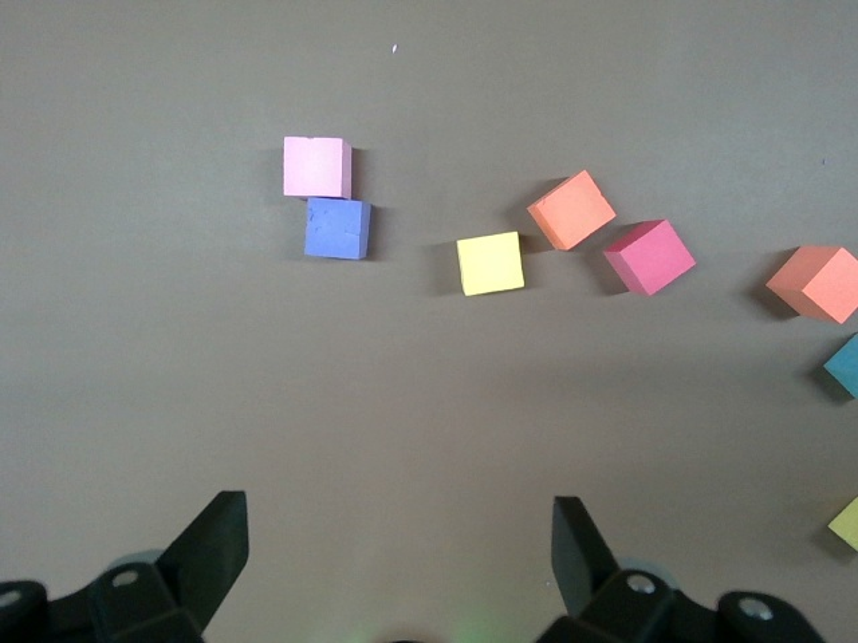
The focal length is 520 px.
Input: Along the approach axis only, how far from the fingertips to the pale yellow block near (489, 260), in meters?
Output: 0.401 meters
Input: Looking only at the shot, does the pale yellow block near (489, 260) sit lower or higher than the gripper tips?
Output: higher
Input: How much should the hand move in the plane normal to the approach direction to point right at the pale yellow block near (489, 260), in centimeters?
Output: 7.0 centimeters right, then 9.9 centimeters up
